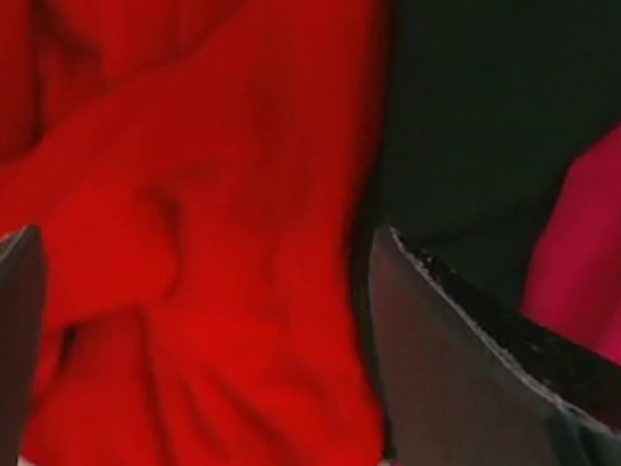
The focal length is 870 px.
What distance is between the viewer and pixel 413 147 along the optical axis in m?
0.215

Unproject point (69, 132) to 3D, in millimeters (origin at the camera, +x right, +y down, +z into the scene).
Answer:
(-63, -26, 223)

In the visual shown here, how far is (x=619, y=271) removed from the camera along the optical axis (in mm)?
241

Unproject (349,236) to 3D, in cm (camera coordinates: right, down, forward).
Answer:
(1.0, 0.0, 24.2)

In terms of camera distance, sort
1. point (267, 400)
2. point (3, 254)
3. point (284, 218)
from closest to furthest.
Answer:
point (3, 254)
point (284, 218)
point (267, 400)

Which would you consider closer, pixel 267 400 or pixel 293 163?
pixel 293 163

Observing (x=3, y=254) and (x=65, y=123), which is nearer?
(x=3, y=254)

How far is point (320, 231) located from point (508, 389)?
0.498 feet

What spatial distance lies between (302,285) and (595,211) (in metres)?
0.080

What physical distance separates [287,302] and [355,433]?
4.7 centimetres

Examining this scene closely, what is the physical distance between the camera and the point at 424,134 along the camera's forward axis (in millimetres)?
211

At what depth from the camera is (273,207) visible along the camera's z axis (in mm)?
225

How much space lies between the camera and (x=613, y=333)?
0.241m

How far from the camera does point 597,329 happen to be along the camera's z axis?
243 millimetres

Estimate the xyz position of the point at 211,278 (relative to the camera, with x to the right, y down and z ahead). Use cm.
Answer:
(-2.6, 1.2, 22.8)

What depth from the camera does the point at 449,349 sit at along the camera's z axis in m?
0.102

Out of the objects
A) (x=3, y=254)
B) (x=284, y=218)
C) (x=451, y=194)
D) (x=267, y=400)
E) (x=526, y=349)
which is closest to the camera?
(x=526, y=349)

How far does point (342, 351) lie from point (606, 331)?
7.0 cm

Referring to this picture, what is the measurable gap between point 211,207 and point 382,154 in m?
0.047

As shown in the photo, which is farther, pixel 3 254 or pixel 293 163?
pixel 293 163

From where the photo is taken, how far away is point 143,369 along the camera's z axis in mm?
269

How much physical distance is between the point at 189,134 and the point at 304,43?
40 millimetres

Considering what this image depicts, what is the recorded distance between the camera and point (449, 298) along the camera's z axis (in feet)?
0.374
